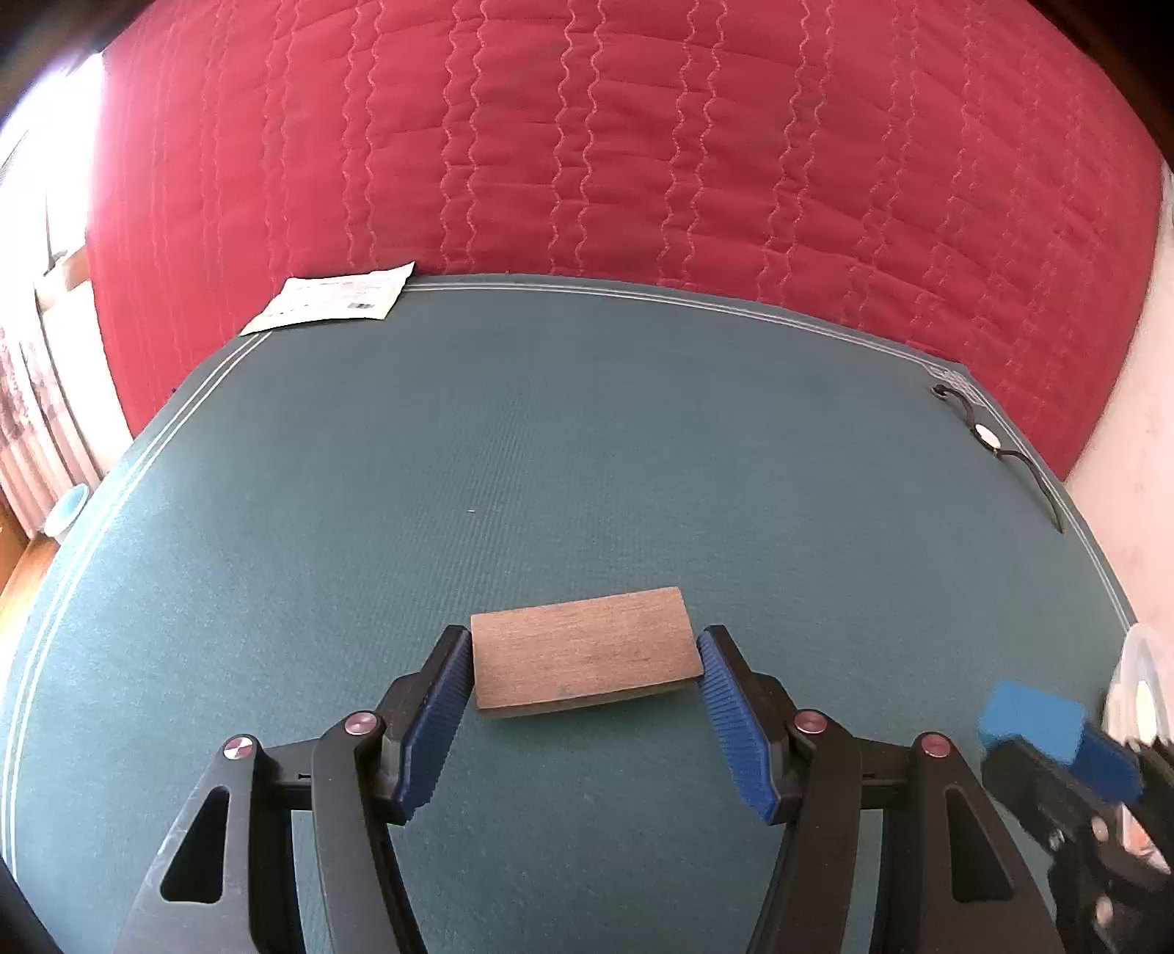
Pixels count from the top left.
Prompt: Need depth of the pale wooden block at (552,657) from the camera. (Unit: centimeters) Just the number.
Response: 11.0

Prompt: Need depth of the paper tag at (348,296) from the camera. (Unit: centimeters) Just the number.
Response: 30.4

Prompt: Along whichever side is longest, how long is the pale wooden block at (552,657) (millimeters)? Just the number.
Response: 57

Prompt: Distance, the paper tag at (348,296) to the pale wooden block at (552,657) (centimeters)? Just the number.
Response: 34.9

